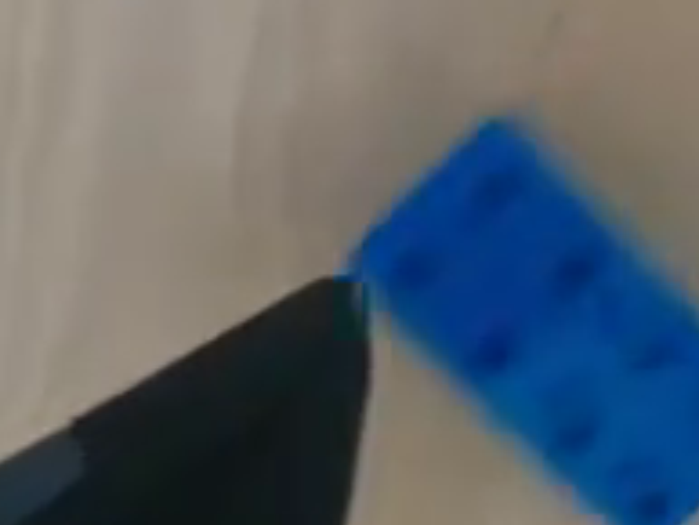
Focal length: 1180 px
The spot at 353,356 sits one hundred six millimetres from the camera.
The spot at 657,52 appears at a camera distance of one hundred eighty-five millimetres.
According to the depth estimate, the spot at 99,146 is one hundred ninety-seven millimetres from the camera.
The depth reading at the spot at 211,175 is one hundred ninety-six millimetres.
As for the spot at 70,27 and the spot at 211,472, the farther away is the spot at 70,27.
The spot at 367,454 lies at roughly two hundred one millimetres from the camera.
